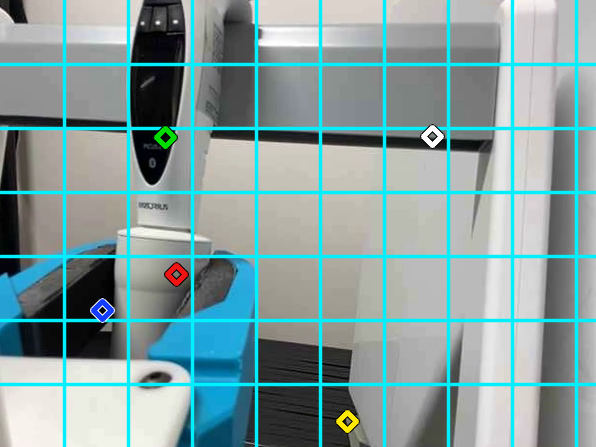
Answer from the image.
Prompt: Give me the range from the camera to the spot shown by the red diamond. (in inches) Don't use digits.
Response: Four inches.

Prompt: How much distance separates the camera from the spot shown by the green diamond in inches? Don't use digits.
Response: Five inches.

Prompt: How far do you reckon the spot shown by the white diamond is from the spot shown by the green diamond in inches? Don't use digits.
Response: Four inches.

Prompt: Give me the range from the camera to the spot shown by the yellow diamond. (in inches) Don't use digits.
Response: Twenty-one inches.

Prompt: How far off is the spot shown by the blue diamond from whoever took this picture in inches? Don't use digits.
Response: Five inches.

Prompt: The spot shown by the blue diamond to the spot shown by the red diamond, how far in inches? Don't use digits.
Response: One inch.

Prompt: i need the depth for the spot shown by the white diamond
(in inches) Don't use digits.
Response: Seven inches.

